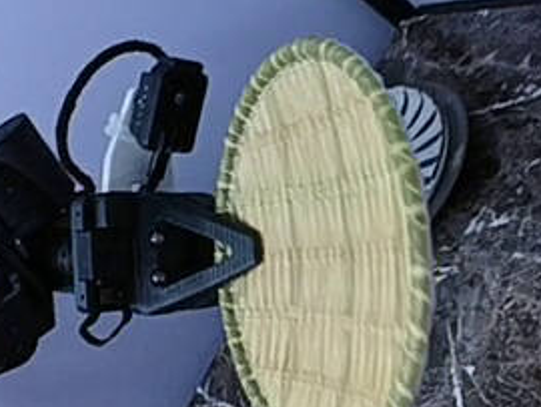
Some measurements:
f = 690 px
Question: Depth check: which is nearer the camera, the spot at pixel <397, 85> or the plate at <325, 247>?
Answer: The plate at <325, 247>

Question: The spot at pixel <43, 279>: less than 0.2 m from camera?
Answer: No

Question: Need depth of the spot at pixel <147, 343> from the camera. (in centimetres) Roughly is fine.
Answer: 78 cm

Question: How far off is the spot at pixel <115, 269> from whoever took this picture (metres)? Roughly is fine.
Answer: 0.37 m

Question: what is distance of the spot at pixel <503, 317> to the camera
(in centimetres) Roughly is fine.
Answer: 48 cm

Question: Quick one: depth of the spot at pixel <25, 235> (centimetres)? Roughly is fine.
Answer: 41 cm

